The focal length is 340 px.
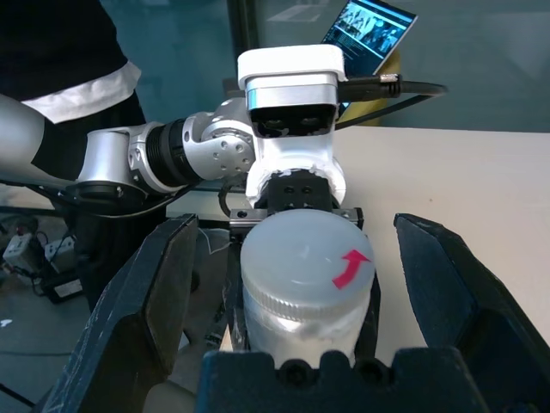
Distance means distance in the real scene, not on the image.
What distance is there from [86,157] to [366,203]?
0.33 m

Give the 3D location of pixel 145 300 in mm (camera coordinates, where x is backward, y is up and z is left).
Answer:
(-78, -22, 29)

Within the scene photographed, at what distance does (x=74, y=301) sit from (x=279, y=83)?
1.38m

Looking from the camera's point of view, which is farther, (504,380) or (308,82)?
(308,82)

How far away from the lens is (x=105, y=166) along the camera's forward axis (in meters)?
0.30

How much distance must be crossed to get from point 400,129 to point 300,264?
57.1cm

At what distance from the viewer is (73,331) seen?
115.1cm

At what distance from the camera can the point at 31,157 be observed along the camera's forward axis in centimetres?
26.7

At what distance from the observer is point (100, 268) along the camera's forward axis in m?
0.84

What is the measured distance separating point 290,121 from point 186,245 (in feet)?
0.32

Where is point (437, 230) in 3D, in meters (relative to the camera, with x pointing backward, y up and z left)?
(-0.100, -0.007, -0.051)

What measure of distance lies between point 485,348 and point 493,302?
0.42 inches

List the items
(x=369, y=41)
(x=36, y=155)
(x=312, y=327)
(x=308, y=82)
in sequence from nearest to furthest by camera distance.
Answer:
(x=312, y=327)
(x=308, y=82)
(x=36, y=155)
(x=369, y=41)

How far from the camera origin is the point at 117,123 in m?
0.77

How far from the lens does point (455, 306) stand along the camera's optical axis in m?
0.08

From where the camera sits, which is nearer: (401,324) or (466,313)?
(466,313)

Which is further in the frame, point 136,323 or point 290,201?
point 290,201

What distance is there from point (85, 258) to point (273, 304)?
0.86 m

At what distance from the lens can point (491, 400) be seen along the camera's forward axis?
7.3cm

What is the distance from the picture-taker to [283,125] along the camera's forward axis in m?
0.18

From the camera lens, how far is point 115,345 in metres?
0.07

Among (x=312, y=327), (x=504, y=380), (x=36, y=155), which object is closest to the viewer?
(x=504, y=380)

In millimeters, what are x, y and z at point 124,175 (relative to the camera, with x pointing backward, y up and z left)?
(-305, 28, 132)
